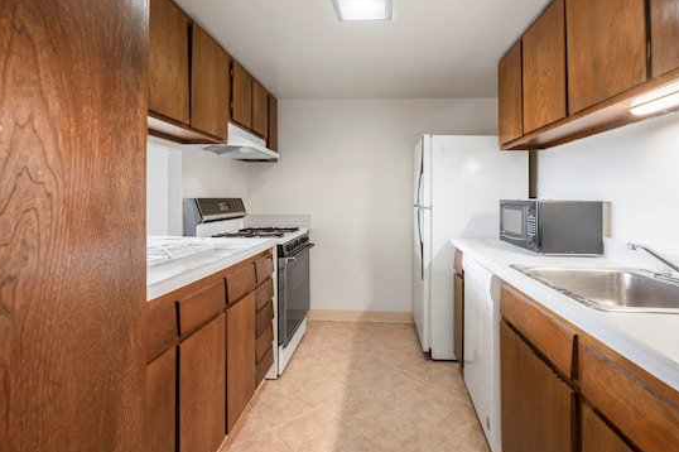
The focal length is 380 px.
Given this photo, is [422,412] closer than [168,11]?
No

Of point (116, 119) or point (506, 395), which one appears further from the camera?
point (506, 395)

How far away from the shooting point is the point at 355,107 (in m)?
3.75

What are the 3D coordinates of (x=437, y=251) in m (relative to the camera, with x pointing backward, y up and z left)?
(-2.87, -0.19, -0.73)

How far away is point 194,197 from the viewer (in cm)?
267

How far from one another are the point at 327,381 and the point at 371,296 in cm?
137

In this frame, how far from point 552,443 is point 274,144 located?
311 cm

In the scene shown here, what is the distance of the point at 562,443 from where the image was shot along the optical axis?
112cm

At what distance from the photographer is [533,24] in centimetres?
208

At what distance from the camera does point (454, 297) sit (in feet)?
9.07

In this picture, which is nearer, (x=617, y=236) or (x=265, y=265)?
(x=617, y=236)

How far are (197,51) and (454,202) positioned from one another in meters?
1.97

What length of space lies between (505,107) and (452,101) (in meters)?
1.26

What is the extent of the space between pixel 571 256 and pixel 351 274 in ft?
7.03

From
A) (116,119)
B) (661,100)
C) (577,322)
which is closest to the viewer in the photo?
(116,119)

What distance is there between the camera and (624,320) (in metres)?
0.94

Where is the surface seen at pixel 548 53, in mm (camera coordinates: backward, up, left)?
(-1912, 853, -1028)

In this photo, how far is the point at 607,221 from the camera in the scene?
6.51 ft

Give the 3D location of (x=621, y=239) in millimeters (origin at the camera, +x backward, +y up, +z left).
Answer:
(-1871, -63, -1346)

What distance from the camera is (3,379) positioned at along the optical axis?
1.66 feet

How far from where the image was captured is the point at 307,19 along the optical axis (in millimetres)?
2037

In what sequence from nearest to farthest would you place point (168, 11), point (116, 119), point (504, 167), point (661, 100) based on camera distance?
point (116, 119)
point (661, 100)
point (168, 11)
point (504, 167)

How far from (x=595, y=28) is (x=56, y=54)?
1.81 metres
